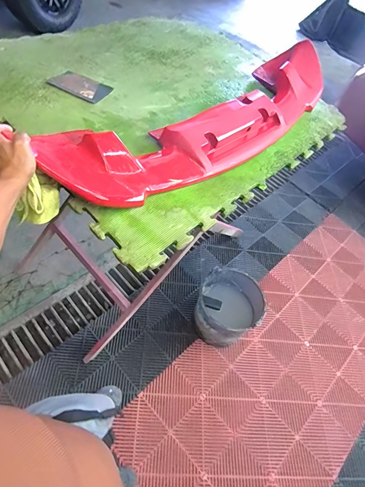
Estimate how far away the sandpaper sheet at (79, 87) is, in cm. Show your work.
Opposite edges: (46, 82), (113, 89)
Real size ≈ 19.2 cm
Size in the image = √((113 - 46)² + (89 - 82)²) = 67 px
Focal length ≈ 300 px
Depth = focal length × real size / size in the image = 300 × 19.2 / 67 = 86.0 cm
